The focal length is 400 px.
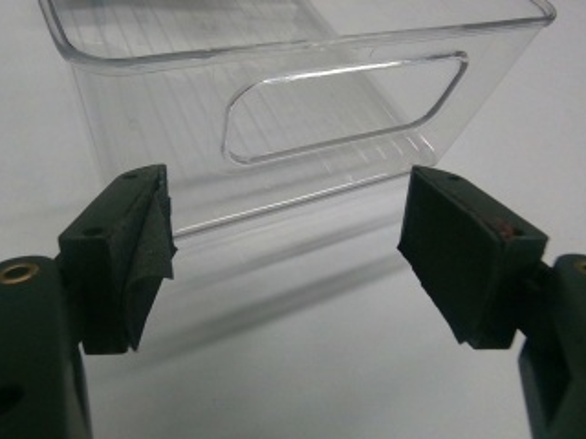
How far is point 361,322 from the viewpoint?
0.148 m

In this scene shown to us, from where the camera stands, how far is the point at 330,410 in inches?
5.06

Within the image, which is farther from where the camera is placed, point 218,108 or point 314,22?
point 314,22

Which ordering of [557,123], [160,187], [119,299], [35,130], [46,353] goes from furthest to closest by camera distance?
1. [557,123]
2. [35,130]
3. [160,187]
4. [119,299]
5. [46,353]

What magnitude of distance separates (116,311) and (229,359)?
63 mm

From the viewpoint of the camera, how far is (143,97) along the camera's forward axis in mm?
88

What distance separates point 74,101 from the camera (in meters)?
0.175

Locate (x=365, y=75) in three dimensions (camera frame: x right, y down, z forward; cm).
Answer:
(4.2, -8.4, 23.5)

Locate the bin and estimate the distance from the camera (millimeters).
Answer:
[156, 42], 210 millimeters

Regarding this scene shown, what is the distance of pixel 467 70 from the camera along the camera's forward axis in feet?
0.462

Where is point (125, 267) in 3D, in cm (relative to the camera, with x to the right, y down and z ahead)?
(-3.4, 1.0, 7.8)

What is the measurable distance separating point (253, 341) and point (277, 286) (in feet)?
0.074

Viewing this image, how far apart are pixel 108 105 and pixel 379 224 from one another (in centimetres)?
12.3

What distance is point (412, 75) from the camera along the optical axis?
24.6 centimetres

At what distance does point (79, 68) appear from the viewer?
79 millimetres

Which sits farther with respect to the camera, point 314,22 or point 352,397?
point 314,22

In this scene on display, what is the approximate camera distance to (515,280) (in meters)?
0.083

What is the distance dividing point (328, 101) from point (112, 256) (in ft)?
0.545
